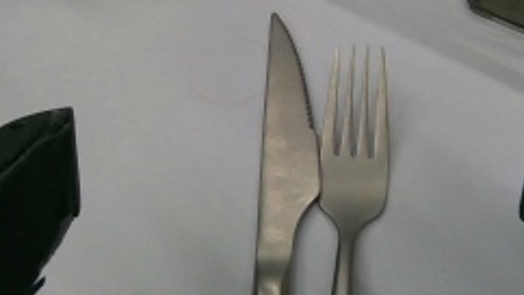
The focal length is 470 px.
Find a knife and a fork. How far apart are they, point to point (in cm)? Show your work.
Knife: pixel (291, 185), depth ~ 16.0 cm
Fork: pixel (354, 163), depth ~ 16.3 cm
Offset in the image plane ~ 2.3 cm
Depth offset = 16.3 - 16.0 = 0.3 cm
Straight-line distance = sqrt(offset in the image plane**2 + depth offset**2) = sqrt(2.3**2 + 0.3**2) = 2.3 cm
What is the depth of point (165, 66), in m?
0.21
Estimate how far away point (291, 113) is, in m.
0.18
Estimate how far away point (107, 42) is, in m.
0.23
